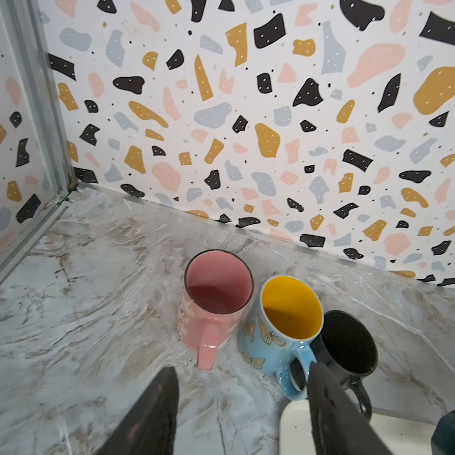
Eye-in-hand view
Would shifting the pink mug seen at (218, 290) a little to the left in the picture bring it closer to the black mug seen at (342, 346) there?
[A] yes
[B] no
[B]
Which direction, left or right, must x grow across the image so that the pink mug seen at (218, 290) gets a smaller x than the black mug seen at (342, 346)?
[A] left
[B] right
[B]
